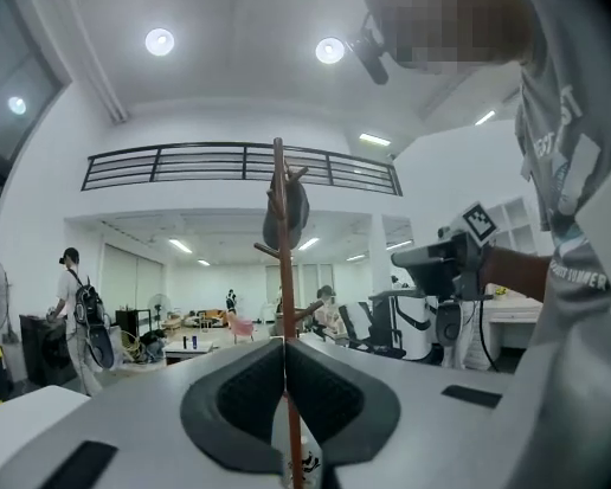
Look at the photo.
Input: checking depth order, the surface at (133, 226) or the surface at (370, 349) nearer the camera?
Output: The surface at (370, 349).
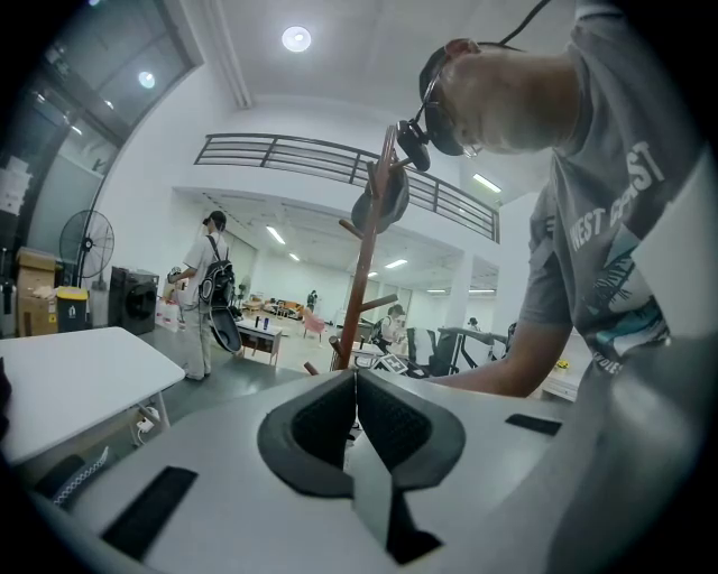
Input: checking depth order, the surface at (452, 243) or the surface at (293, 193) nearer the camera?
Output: The surface at (293, 193).
